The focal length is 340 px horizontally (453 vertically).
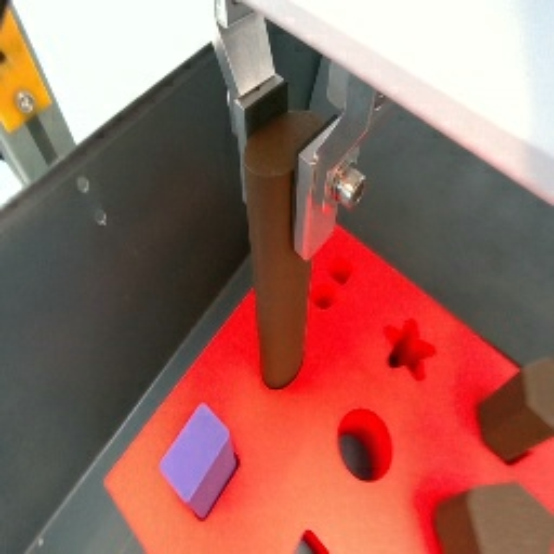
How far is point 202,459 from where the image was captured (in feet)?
0.55

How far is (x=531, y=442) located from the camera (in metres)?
0.19

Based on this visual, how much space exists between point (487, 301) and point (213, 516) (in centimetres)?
26.6

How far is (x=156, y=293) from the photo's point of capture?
27.0 cm

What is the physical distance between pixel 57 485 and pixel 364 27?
288 mm

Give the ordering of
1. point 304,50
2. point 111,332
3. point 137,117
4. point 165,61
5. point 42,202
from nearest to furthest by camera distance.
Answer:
point 42,202 < point 137,117 < point 111,332 < point 165,61 < point 304,50

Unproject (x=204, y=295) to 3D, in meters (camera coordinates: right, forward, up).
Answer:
(-0.061, 0.313, -0.013)

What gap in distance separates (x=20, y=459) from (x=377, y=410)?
23.7 cm

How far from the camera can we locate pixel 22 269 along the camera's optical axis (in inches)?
7.51

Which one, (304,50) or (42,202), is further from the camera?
(304,50)

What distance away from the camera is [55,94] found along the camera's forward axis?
0.24 meters

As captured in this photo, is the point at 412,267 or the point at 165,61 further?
the point at 412,267

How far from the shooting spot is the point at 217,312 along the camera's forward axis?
12.54 inches

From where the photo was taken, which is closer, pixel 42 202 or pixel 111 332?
pixel 42 202

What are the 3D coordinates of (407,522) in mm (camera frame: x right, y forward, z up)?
(83, 202, -111)

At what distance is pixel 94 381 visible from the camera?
0.804ft

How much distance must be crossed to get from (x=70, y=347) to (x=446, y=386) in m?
0.26

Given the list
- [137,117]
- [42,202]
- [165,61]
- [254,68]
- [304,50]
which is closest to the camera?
[254,68]

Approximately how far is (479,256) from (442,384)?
0.371 feet

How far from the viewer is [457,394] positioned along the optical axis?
23.7 centimetres

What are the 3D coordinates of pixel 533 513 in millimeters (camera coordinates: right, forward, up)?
(125, 160, -85)

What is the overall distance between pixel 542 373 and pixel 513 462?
0.191 feet

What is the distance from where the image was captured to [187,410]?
0.753 feet
